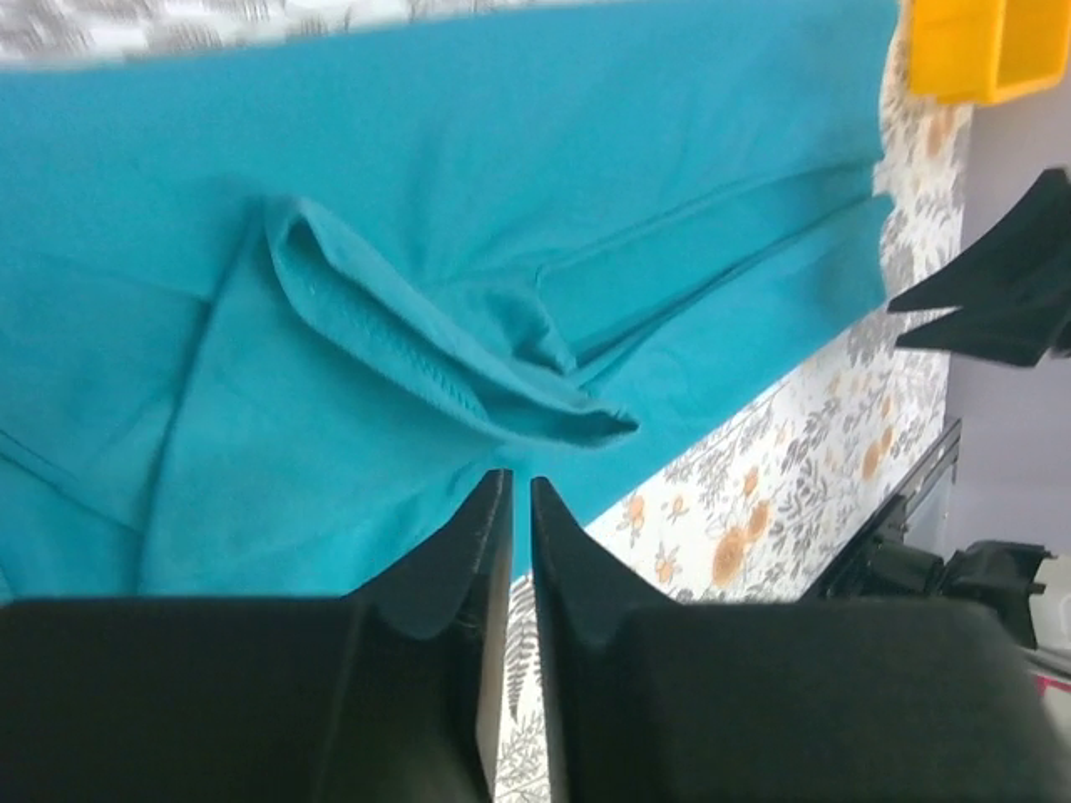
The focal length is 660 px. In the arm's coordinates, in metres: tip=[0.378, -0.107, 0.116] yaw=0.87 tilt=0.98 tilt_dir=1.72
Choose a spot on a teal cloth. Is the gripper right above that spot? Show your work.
Teal cloth: pixel (325, 280)
Going straight down, the gripper lands at: (319, 420)
Gap right in the picture ≈ -0.004 m
Gap up in the picture ≈ 0.045 m
Picture right, in the arm's axes = (cos(yaw), sin(yaw)) = (cos(0.87), sin(0.87)) = (0.645, 0.764)
Picture up, in the arm's axes = (-sin(yaw), cos(yaw)) = (-0.764, 0.645)
Move = gap right · picture right + gap up · picture up = -0.004 · (0.645, 0.764) + 0.045 · (-0.764, 0.645) = (-0.037, 0.026) m
New position = tip + move = (0.378, -0.107) + (-0.037, 0.026) = (0.341, -0.081) m
Distance to move = √((-0.037)² + 0.026²) = 0.045 m
Lined up (within 0.02 m)? 0.045 ≥ 0.02, so no
